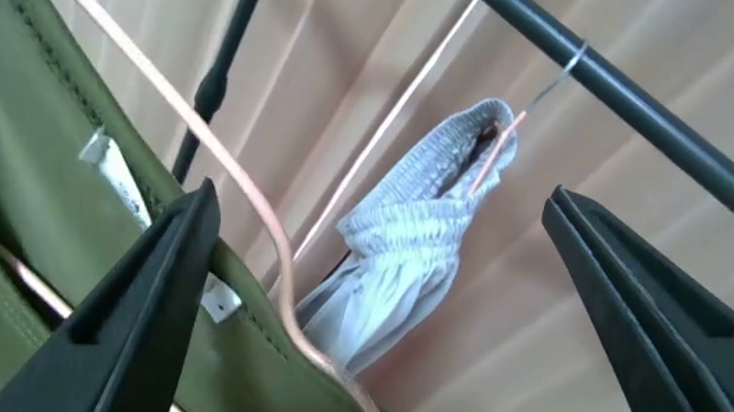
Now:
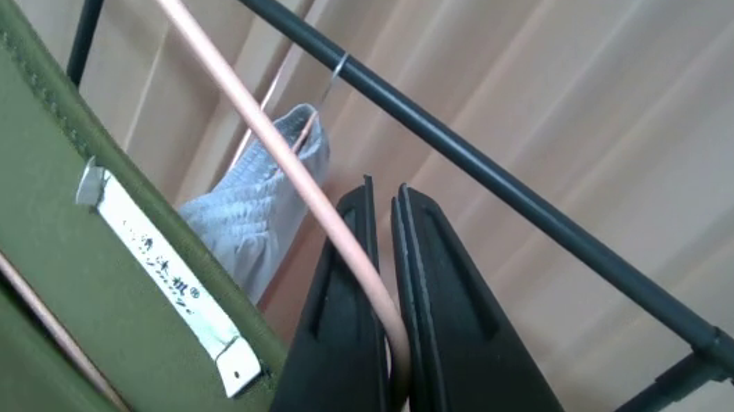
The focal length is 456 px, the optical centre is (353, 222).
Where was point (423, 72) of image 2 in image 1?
[641, 67]
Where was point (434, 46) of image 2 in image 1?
[666, 35]
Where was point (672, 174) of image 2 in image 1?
out of view
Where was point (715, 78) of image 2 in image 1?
out of view
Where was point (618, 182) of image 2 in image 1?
out of view
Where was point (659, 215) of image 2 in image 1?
out of view
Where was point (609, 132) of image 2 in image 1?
out of view
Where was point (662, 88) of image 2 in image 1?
out of view
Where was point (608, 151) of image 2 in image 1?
out of view
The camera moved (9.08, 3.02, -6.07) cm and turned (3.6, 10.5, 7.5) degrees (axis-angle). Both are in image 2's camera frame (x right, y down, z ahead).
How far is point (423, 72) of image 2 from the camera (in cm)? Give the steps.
Same point in image 1: (641, 67)
Lens distortion: small
With the camera's turn undone = (641, 67) rotated by (-3.6, -10.5, -7.5) degrees = (513, 83)
Parallax in x = 513 - 423 = 90 px
Pixels from centre = 513 - 353 = 160 px
Depth = (focal length * move right - pixels from centre * move ahead) / parallax = (456 * 9.08 - 160 * (-6.07)) / 90 = (4140.48 - (-971.2)) / 90 = 5111.68 / 90 = 56.8 cm
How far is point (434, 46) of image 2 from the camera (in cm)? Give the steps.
Same point in image 1: (666, 35)
Lens distortion: small
With the camera's turn undone = (666, 35) rotated by (-3.6, -10.5, -7.5) degrees = (529, 54)
Parallax in x = 529 - 434 = 95 px
Pixels from centre = 529 - 353 = 176 px
Depth = (focal length * move right - pixels from centre * move ahead) / parallax = (456 * 9.08 - 176 * (-6.07)) / 95 = (4140.48 - (-1068.32)) / 95 = 5208.8 / 95 = 54.8 cm
